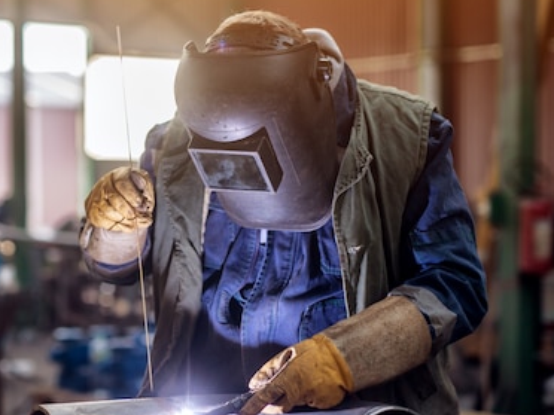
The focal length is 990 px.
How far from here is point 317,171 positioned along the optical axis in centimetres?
173

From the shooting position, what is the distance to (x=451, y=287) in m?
1.79

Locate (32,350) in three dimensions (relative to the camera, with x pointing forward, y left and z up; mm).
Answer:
(9634, 2420, -1414)

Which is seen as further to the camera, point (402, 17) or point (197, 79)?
point (402, 17)

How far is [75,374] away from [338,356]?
14.1ft

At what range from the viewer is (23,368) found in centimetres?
803

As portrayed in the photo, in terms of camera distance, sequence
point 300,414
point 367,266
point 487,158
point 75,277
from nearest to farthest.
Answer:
point 300,414 → point 367,266 → point 75,277 → point 487,158

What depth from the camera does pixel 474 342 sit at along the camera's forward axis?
8.14m

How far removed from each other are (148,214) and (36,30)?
11602 millimetres

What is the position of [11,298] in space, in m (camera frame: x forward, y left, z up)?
(5.80, 1.58, -0.54)

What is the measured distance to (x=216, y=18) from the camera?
14.3 metres

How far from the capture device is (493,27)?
11426 mm

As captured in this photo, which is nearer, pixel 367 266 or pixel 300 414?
pixel 300 414

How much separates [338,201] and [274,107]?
0.33 meters

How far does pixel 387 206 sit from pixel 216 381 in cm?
48

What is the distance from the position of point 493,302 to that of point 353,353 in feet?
23.1

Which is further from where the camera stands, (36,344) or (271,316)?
(36,344)

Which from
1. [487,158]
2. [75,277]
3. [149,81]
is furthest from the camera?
[149,81]

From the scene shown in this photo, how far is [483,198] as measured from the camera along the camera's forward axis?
6.52 m

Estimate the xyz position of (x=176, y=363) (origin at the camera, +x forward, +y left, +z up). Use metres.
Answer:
(1.96, 0.20, -0.31)

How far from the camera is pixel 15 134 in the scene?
1017 cm

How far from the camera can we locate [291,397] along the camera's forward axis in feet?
5.00

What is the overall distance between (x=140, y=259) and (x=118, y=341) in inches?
155
